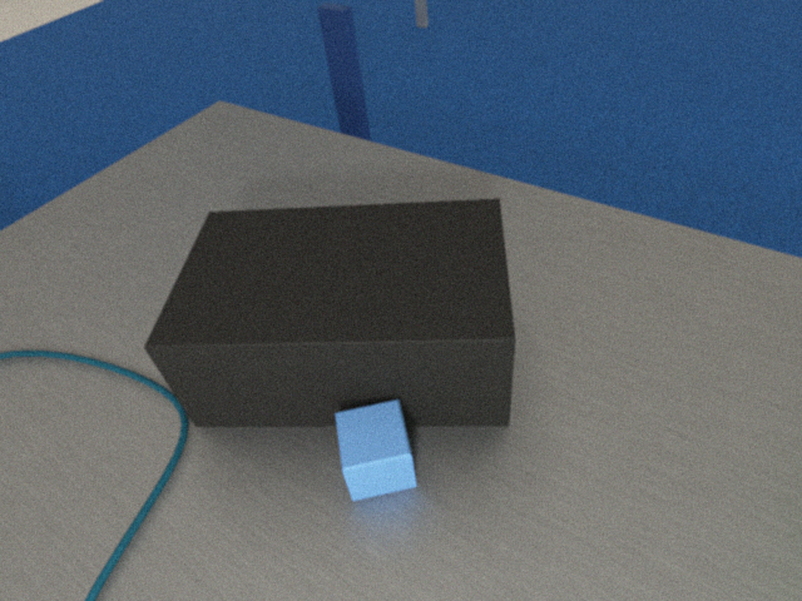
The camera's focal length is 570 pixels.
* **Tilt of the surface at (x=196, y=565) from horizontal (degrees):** 0 deg
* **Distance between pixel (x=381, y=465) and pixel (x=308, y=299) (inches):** 4.6 inches
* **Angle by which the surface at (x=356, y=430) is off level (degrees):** 0 deg
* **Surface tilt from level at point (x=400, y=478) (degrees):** 90 deg
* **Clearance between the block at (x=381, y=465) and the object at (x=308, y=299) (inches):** 0.2 inches
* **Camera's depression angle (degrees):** 45 deg
